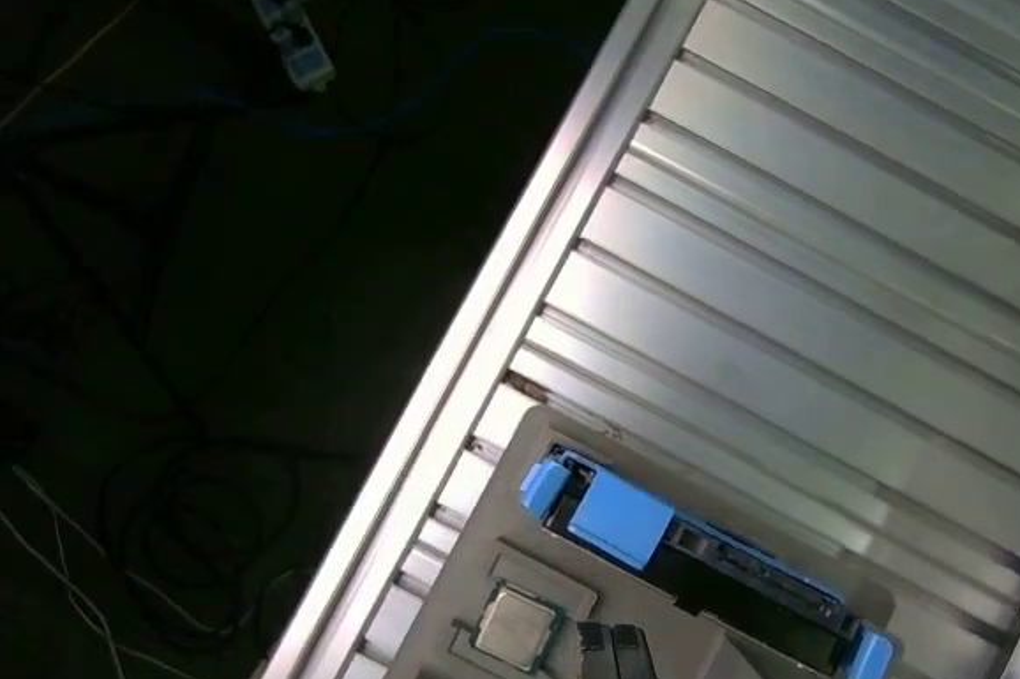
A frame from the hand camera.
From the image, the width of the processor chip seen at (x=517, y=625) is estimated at 3.5 cm.
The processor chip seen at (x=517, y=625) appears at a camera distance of 34.4 cm.
